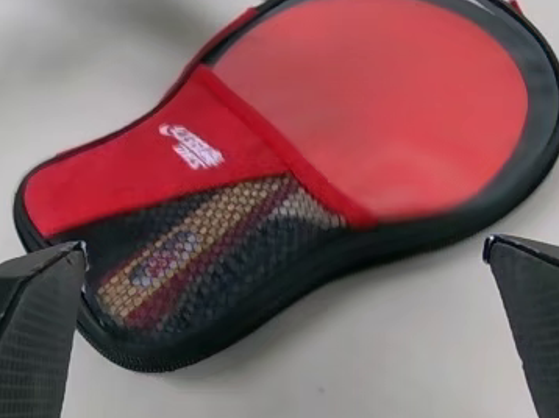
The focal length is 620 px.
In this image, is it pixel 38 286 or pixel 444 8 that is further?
pixel 444 8

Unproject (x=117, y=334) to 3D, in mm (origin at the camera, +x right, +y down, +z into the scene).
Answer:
(-60, 47, 225)

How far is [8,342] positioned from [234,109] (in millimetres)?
222

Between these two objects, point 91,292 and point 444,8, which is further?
point 444,8

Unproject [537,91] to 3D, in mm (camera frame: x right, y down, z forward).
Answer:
(127, -59, 317)

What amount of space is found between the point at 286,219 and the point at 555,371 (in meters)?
0.168

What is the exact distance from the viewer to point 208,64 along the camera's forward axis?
306 mm

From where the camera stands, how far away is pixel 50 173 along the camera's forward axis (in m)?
0.264

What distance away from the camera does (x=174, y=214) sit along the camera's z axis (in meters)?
0.251

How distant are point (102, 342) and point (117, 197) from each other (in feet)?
0.205

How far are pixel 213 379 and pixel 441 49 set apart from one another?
20.1 cm

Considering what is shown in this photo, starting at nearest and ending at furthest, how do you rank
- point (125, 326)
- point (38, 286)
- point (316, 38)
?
point (38, 286), point (125, 326), point (316, 38)

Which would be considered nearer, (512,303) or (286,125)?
(512,303)

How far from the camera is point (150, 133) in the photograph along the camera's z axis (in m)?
0.278

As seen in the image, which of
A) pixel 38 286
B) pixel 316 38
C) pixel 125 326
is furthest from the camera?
pixel 316 38

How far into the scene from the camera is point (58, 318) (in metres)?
0.088

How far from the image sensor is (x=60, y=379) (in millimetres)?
87

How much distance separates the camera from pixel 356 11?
33.5 cm

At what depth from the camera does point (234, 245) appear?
24.4 cm

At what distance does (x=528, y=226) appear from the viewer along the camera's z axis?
29.5cm

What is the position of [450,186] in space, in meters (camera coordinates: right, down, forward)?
(0.074, -0.010, 0.278)

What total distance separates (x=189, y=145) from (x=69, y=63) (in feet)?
0.366

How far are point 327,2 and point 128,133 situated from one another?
13.6 cm
